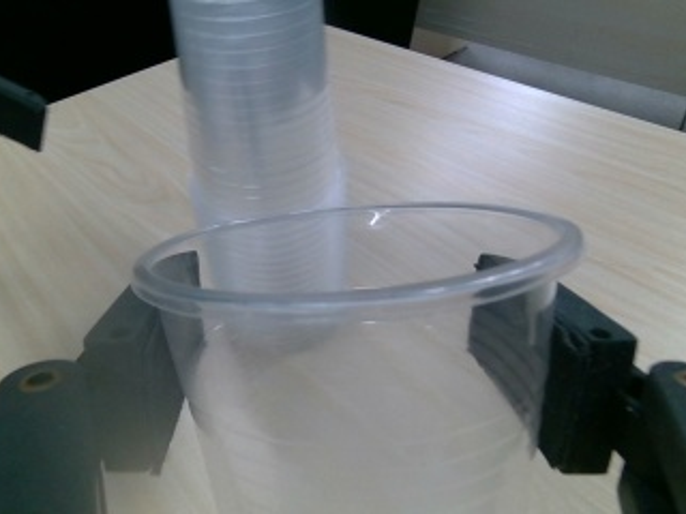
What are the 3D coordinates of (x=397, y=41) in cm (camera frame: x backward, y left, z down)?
(-137.1, -15.6, -62.6)

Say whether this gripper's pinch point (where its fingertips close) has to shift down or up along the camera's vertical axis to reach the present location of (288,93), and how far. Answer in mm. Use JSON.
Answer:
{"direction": "up", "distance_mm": 64}

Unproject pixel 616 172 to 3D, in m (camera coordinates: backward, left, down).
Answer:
(-0.367, -0.202, -0.063)

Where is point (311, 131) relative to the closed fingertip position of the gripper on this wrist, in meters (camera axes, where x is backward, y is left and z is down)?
(-0.062, 0.010, -0.053)

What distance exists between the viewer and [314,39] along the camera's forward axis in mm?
160

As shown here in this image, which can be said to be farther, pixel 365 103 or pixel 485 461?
pixel 365 103

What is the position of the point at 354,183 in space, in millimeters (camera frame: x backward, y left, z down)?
(-355, -8, -56)

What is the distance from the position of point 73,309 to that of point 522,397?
269 millimetres

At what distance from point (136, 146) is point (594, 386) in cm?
40.7

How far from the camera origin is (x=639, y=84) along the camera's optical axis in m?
1.499

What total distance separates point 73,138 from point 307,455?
44.3 centimetres

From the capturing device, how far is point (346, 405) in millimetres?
64

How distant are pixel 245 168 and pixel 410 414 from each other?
4.99 inches

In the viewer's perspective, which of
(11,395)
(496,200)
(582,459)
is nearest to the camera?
(11,395)

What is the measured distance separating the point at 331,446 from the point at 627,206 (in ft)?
1.119

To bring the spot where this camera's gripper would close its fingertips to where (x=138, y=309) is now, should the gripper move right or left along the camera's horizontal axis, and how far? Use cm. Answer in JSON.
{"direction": "left", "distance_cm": 3.3}

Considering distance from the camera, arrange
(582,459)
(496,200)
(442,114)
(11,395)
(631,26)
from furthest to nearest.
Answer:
1. (631,26)
2. (442,114)
3. (496,200)
4. (582,459)
5. (11,395)

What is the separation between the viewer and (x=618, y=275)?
0.960 feet

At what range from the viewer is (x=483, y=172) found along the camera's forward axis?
366 mm

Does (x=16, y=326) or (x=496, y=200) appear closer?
(x=16, y=326)

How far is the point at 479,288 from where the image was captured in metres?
0.062

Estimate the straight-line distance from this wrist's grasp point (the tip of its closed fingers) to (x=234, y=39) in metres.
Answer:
0.089

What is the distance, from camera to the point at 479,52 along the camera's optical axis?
6.770 feet

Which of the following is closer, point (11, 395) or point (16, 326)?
point (11, 395)

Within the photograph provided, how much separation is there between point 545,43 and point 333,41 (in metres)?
1.311

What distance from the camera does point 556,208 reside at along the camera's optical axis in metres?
0.336

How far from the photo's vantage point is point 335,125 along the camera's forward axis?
1.370 ft
